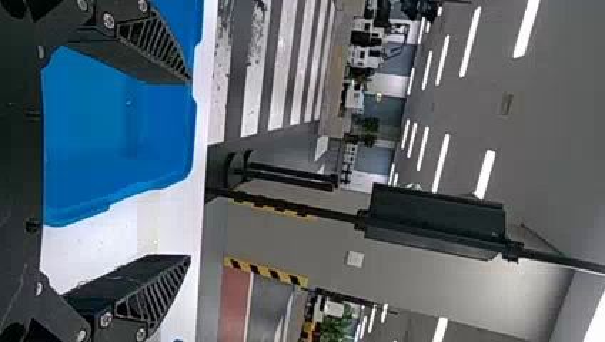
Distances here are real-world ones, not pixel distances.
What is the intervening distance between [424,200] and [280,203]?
0.81 metres

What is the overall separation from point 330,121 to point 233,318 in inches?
199.34

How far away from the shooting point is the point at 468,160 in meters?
4.79

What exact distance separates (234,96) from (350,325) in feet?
31.51

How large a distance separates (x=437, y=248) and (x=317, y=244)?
1.07 meters

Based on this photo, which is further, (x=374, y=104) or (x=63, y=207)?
(x=374, y=104)

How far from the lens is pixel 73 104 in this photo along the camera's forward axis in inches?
13.84

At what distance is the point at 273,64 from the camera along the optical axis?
10.558 ft

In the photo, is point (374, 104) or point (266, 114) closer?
point (266, 114)

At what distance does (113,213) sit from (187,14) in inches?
11.79

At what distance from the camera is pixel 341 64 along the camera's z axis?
24.515ft

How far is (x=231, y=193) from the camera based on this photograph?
72.76 inches

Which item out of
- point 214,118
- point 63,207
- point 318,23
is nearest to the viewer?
point 63,207

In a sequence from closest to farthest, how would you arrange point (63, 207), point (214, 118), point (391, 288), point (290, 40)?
point (63, 207) < point (214, 118) < point (391, 288) < point (290, 40)

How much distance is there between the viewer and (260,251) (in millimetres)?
2733

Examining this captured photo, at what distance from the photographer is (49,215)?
0.27m

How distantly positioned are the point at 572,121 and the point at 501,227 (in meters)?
1.66

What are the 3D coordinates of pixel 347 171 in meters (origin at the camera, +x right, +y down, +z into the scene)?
(1.940, 0.082, 13.475)

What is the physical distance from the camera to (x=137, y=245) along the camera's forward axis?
1.660ft

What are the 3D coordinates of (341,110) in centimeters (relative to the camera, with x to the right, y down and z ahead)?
(119.8, -183.7, 953.2)

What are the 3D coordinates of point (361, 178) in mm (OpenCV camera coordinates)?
(2615, 401, 13751)

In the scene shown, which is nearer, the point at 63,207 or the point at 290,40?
the point at 63,207

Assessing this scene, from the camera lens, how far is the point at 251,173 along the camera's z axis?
2.65 meters
